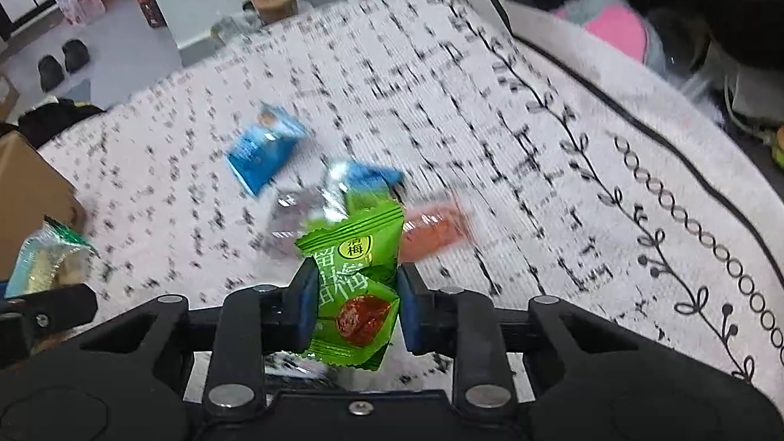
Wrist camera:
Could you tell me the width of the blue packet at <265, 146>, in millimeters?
approx. 35 millimeters
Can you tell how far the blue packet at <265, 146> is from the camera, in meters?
approx. 0.290 meters
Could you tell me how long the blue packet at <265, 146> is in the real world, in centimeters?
approx. 5.7 centimeters
